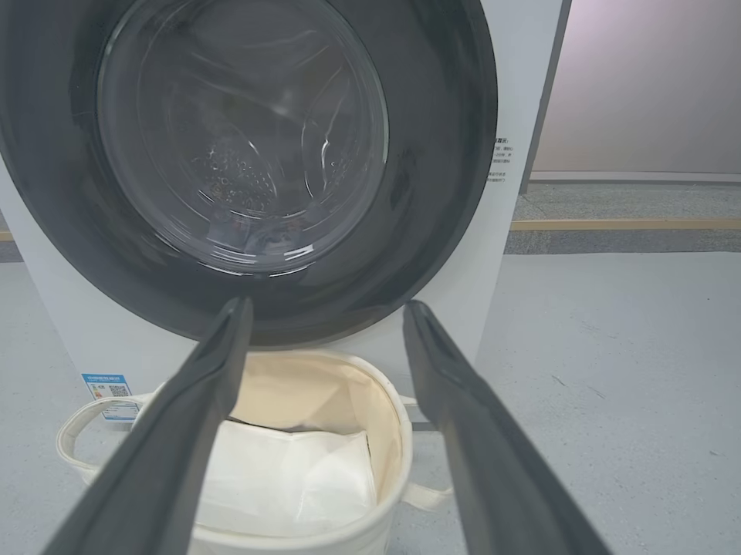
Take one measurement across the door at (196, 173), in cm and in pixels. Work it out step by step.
Real size ≈ 46.5 cm
Edge pixels: (9, 173), (488, 173)
Size in pixels = 488 − 9 = 479 px
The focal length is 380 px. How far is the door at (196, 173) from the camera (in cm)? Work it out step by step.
Depth = focal length × real size ÷ size in pixels = 380 × 46.5 ÷ 479 = 36.9 cm
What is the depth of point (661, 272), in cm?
109.0
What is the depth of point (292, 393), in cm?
54.0
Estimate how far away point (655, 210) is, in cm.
120.6
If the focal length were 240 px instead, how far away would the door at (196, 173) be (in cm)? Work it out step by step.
Depth = focal length × real size ÷ size in pixels = 240 × 46.5 ÷ 479 = 23.3 cm
